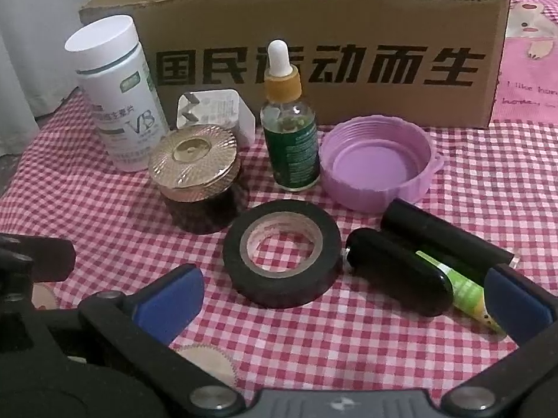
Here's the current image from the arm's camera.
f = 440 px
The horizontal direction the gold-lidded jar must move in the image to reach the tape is right.
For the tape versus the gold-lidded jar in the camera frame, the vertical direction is down.
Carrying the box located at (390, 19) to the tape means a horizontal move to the left in the frame.
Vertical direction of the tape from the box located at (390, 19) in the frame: down
